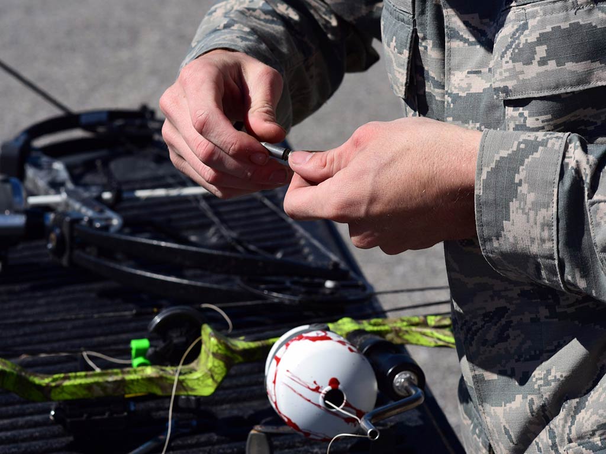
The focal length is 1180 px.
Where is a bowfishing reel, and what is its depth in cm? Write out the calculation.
Position in the image: (339, 382)
Opposite edges: (266, 377), (423, 385)
Apparent size = sqrt((423 - 266)^2 + (385 - 377)^2) = 157 px
True size ≈ 12.1 cm
Depth = focal length * true size / apparent size = 1180 * 12.1 / 157 = 90.9 cm
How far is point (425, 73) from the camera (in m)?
0.852
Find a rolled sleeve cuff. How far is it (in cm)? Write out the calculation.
Position in the image: (520, 203)
Opposite edges: (516, 132), (524, 279)
Apparent size = sqrt((524 - 516)^2 + (279 - 132)^2) = 147 px
True size ≈ 9.2 cm
Depth = focal length * true size / apparent size = 1180 * 9.2 / 147 = 73.9 cm
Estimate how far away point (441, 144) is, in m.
0.747
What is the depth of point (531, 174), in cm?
72.9
